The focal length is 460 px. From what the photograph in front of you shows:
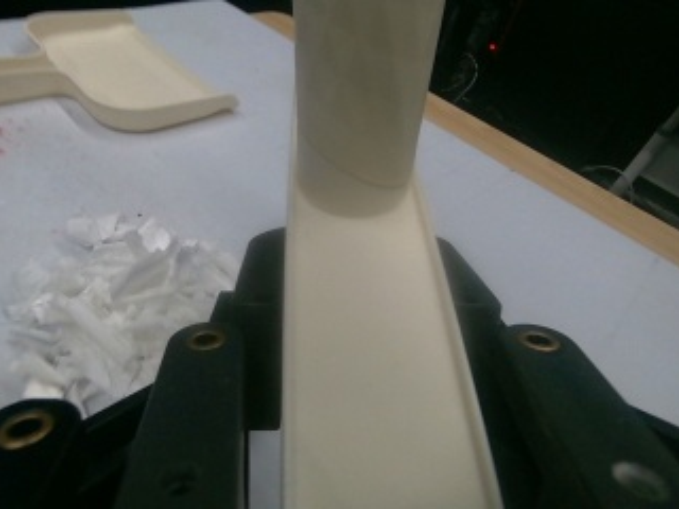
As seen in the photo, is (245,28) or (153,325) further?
(245,28)

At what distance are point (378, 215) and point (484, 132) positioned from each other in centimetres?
40.5

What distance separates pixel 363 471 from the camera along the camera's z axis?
0.205 ft

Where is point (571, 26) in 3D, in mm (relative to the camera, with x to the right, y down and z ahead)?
(758, -748, 1554)

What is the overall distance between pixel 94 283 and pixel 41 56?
21.7 centimetres

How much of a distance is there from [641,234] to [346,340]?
1.284 ft

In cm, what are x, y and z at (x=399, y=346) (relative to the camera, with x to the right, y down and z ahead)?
(1.0, 1.5, 7.6)

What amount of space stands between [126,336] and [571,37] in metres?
1.778

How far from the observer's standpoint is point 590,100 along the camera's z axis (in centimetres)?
154.9

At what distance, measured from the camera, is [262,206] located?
0.283 m

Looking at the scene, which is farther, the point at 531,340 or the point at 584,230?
the point at 584,230

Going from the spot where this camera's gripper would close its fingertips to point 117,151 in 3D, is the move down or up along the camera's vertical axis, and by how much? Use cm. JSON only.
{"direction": "up", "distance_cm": 7.3}

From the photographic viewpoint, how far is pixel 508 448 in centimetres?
6.7

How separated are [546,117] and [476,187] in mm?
1552

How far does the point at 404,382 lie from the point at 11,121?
0.329 metres

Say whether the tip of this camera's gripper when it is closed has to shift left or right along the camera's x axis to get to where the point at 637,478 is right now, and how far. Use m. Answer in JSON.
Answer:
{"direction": "right", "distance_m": 0.030}

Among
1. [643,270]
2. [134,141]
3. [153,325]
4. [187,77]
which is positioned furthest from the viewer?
[187,77]

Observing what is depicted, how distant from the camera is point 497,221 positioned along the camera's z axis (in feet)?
1.079

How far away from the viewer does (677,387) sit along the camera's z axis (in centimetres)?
25.6

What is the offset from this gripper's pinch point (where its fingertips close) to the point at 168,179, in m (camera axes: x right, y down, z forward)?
(-0.108, -0.054, 0.169)

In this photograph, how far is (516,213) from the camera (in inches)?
13.44

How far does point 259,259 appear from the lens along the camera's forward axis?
0.095 metres

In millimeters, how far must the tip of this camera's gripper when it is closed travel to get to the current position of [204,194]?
192

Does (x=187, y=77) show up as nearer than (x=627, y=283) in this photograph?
No

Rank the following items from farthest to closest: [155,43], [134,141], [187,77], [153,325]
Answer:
[155,43]
[187,77]
[134,141]
[153,325]

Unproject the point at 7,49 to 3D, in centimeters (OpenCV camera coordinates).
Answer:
(-26.5, -16.4, 34.8)

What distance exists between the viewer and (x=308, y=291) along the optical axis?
83mm
